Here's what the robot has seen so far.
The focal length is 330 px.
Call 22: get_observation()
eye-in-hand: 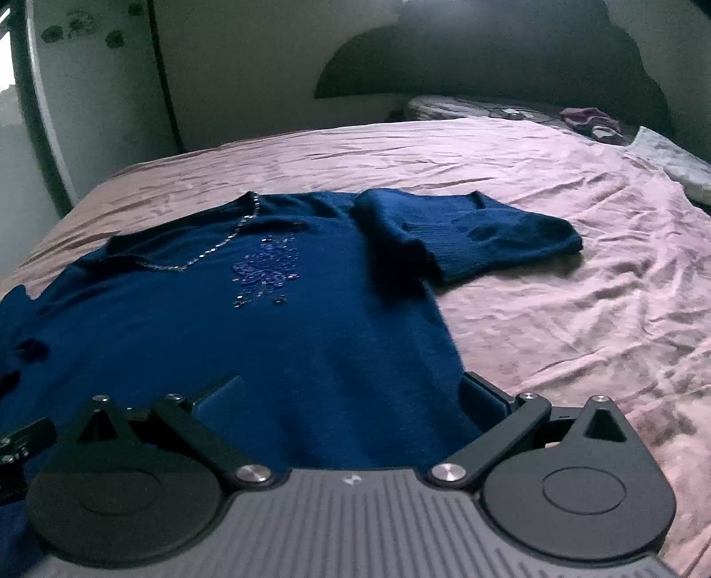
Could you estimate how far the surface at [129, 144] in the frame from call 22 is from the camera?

~39.8 in

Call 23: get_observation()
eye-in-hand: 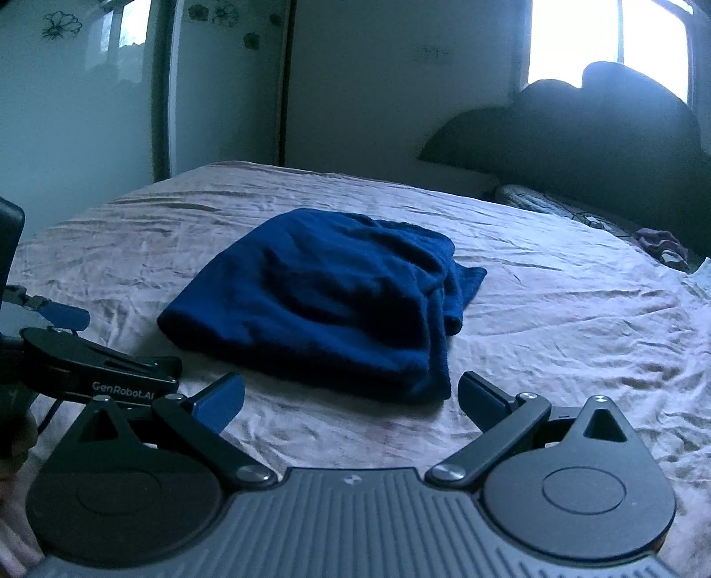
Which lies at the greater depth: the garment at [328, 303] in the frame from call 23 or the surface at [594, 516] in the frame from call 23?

the garment at [328, 303] in the frame from call 23

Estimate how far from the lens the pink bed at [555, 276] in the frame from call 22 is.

~9.3 in

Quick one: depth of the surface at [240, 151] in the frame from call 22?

~23.7 in

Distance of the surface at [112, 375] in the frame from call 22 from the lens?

~8.1 in

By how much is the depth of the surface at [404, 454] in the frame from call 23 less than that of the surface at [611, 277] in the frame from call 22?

2.2 in

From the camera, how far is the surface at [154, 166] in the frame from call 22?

~24.7 in

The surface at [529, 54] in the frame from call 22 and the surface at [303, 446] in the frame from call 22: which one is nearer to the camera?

the surface at [303, 446] in the frame from call 22

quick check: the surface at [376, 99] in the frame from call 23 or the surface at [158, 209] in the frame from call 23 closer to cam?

the surface at [158, 209] in the frame from call 23

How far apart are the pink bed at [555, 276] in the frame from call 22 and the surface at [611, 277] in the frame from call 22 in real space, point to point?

~2.3 in

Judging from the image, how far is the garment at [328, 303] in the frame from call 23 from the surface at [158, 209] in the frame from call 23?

~16.2 in

